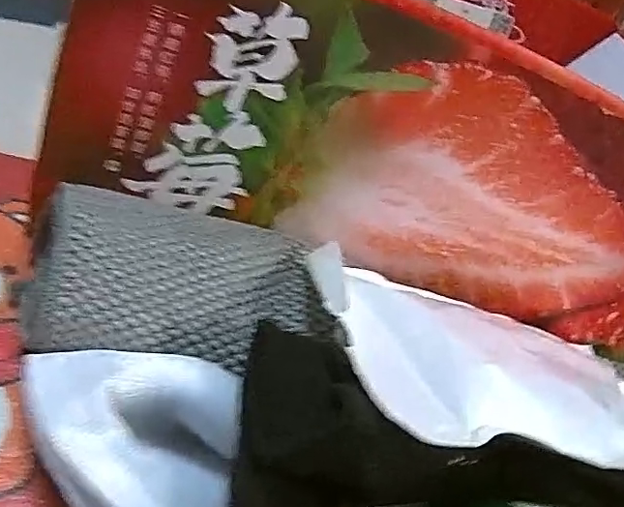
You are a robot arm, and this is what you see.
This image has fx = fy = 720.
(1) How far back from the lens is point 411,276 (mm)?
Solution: roughly 284 mm
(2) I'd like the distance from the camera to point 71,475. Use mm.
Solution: roughly 168 mm
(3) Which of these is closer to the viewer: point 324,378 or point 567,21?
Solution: point 324,378
